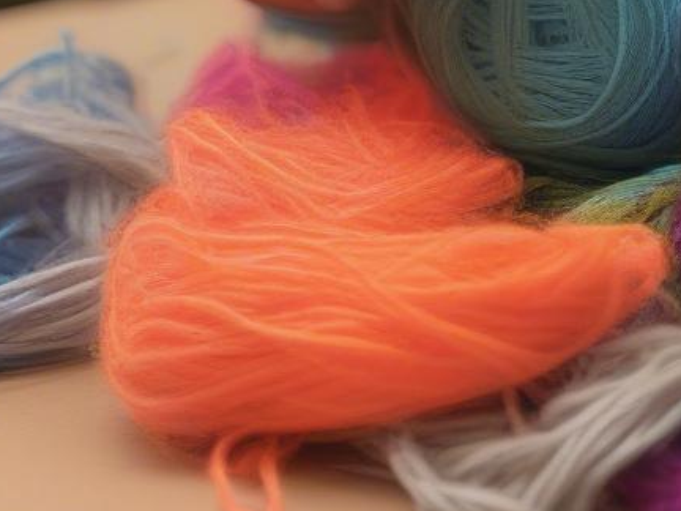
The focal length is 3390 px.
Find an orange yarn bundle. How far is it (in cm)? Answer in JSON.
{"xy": [342, 279], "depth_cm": 67.4}
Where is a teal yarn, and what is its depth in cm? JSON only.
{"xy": [576, 7], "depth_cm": 72.2}
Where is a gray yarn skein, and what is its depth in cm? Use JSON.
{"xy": [577, 442], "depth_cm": 65.0}
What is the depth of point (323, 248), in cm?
68.2
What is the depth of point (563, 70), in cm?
72.2
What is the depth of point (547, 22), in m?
0.727
